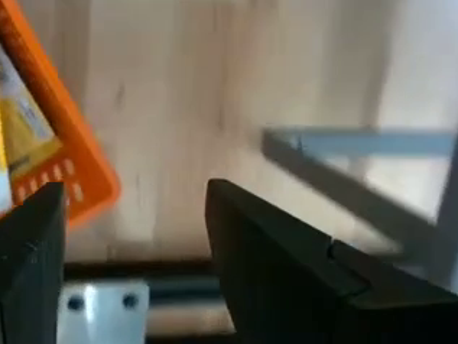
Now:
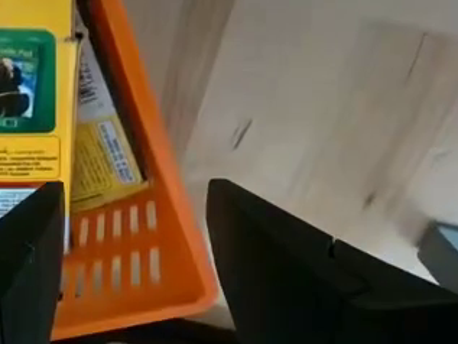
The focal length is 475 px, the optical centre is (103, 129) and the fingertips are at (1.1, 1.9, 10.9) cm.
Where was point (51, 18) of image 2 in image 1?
out of view
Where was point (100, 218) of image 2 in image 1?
[32, 182]
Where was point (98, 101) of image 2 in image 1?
[12, 81]
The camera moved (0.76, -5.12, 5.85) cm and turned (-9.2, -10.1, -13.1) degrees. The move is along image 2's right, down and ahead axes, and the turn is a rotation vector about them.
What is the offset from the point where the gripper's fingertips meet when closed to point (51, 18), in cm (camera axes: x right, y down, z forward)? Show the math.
Same point in image 1: out of view, so can't triangulate
Depth ≈ 10.7 cm
Right of the camera = (x - centre x) * depth / focal length = (51 - 103) * 10.7 / 475 = -1.2 cm
Down from the camera = (y - centre y) * depth / focal length = (18 - 129) * 10.7 / 475 = -2.5 cm
Offset = (right, down, depth) - fingertips = (-1.2, -2.5, 10.7) - (1.1, 1.9, 10.9) = (-2.3, -4.4, -0.2) cm
Would the fingertips close on that exact spot? no
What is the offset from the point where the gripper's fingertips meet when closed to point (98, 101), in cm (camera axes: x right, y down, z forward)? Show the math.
Same point in image 1: (12, 81)
Lens distortion: small
Without the rotation = (12, 81) rotated by (9.2, 10.1, 13.1) degrees = (117, -6)
Parallax in y = -6 - 101 = -107 px
Pixels from centre = -6 - 129 = -135 px
Depth = (focal length * move down - pixels from centre * move ahead) / parallax = (475 * (-5.12) - (-135) * 5.85) / (-107) = (-2432 - (-789.75)) / (-107) = -1642.25 / (-107) = 15.3 cm
Right of the camera = (x - centre x) * depth / focal length = (98 - 103) * 15.3 / 475 = -0.2 cm
Down from the camera = (y - centre y) * depth / focal length = (101 - 129) * 15.3 / 475 = -0.9 cm
Offset = (right, down, depth) - fingertips = (-0.2, -0.9, 15.3) - (1.1, 1.9, 10.9) = (-1.3, -2.8, 4.4) cm
Would the fingertips close on that exact spot? no
